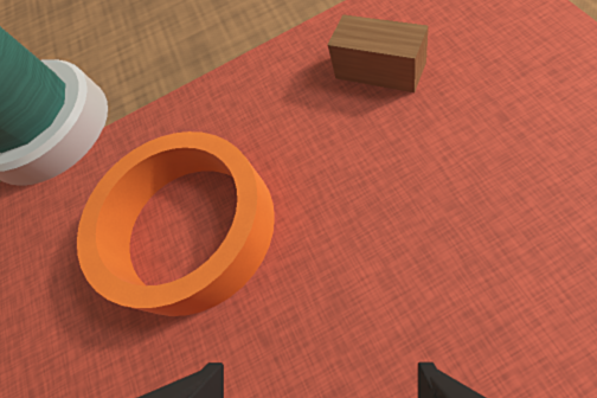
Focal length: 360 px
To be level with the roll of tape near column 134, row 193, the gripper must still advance 3.5 inches.
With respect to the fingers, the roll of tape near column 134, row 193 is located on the left.
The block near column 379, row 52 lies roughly 6.7 inches from the fingertips.
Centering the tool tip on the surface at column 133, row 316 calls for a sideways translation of 4.1 inches to the left.
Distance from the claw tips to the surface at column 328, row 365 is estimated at 1.9 inches.
